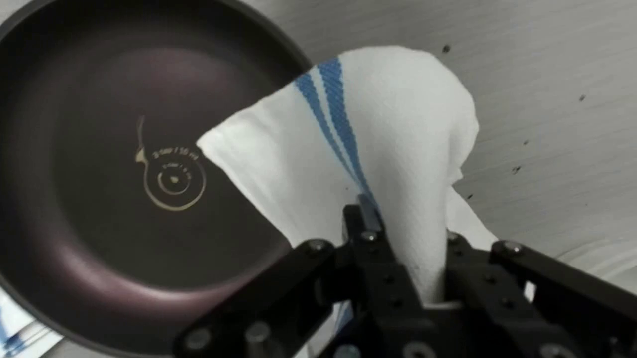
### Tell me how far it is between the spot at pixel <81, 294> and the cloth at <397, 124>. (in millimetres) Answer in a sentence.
In the real scene, the spot at pixel <81, 294> and the cloth at <397, 124> are separated by 349 mm, point to point.

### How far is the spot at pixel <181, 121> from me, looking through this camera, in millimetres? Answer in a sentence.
In this image, the depth of the spot at pixel <181, 121> is roughly 332 mm.

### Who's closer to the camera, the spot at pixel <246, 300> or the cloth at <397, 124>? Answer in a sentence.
Looking at the spot at pixel <246, 300> and the cloth at <397, 124>, what sits nearer the lens is the spot at pixel <246, 300>.

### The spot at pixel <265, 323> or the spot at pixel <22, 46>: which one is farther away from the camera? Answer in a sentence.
Comparing the spot at pixel <22, 46> and the spot at pixel <265, 323>, the more distant object is the spot at pixel <22, 46>.

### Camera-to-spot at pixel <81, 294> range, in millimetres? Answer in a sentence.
Seen from the camera, the spot at pixel <81, 294> lies at a depth of 340 mm.

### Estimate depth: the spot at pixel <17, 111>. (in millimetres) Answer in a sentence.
The range from the camera to the spot at pixel <17, 111> is 315 mm.

